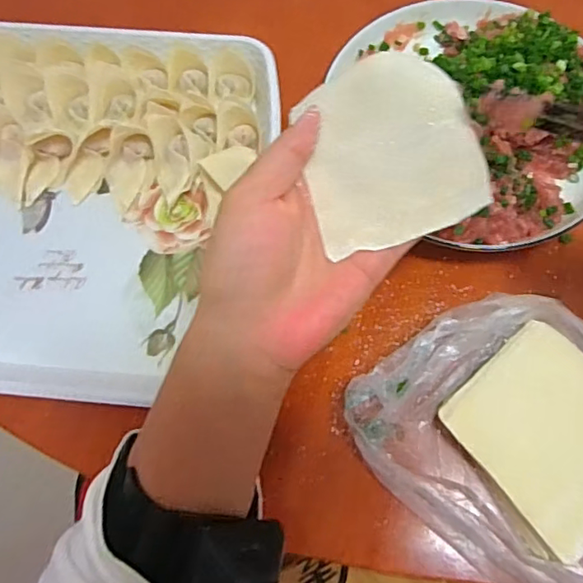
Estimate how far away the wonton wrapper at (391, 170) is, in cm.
25.9
